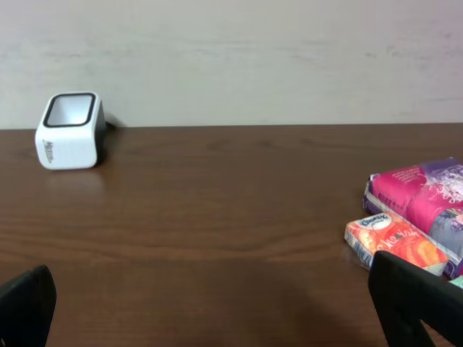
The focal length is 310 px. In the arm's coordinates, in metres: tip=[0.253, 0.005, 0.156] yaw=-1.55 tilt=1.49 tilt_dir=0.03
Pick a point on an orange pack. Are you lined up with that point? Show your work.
Orange pack: pixel (394, 240)
Spot straight below the gripper: below the image
Gap right in the image ≈ 0.181 m
Gap up in the image ≈ 0.167 m
Image right, in the arm's axes = (cos(yaw), sin(yaw)) = (cos(-1.55), sin(-1.55)) = (0.021, -1.000)
Image up, in the arm's axes = (-sin(yaw), cos(yaw)) = (1.000, 0.021)
Move = gap right × image right + gap up × image up = 0.181 × (0.021, -1.000) + 0.167 × (1.000, 0.021) = (0.171, -0.177) m
Target = tip + move = (0.253, 0.005) + (0.171, -0.177) = (0.424, -0.172) m
Distance to move = √(0.171² + (-0.177)²) = 0.246 m
Lined up (within 0.02 m)? 0.246 ≥ 0.02, so no
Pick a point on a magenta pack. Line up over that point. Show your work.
Magenta pack: pixel (441, 200)
Spot straight below the gripper: below the image
Gap right in the image ≈ 0.230 m
Gap up in the image ≈ 0.189 m
Image right, in the arm's axes = (cos(yaw), sin(yaw)) = (cos(-1.55), sin(-1.55)) = (0.021, -1.000)
Image up, in the arm's axes = (-sin(yaw), cos(yaw)) = (1.000, 0.021)
Move = gap right × image right + gap up × image up = 0.230 × (0.021, -1.000) + 0.189 × (1.000, 0.021) = (0.194, -0.226) m
Target = tip + move = (0.253, 0.005) + (0.194, -0.226) = (0.447, -0.221) m
Distance to move = √(0.194² + (-0.226)²) = 0.298 m
Already lined up (within 0.02 m)? 0.298 ≥ 0.02, so no
